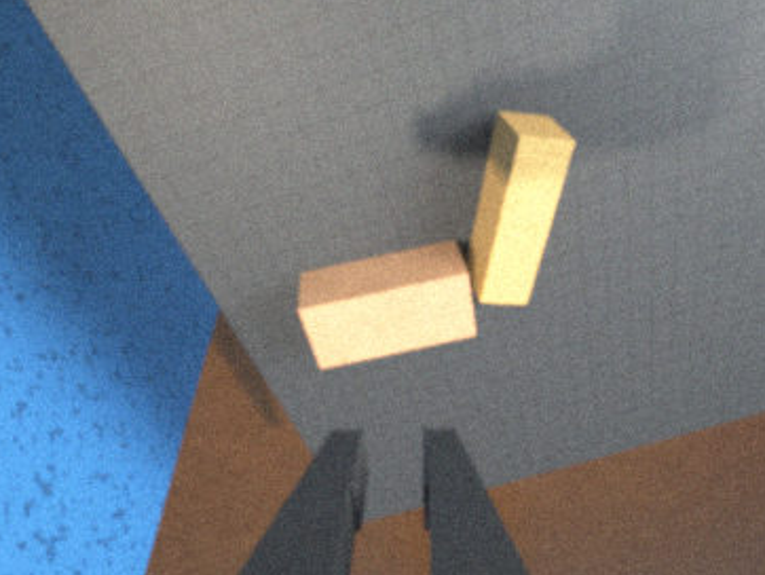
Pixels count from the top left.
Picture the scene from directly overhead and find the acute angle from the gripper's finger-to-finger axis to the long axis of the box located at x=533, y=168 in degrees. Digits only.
81
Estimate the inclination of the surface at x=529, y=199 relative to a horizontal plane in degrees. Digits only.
0
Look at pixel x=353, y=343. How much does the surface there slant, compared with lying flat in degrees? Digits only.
0
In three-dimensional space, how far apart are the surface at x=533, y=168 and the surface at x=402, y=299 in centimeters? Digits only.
12.1
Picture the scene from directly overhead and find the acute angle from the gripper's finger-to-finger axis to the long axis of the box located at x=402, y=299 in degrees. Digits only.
8
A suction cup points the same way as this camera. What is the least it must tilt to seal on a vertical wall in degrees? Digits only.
57
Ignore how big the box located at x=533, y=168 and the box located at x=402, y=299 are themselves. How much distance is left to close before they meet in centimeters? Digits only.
0.6
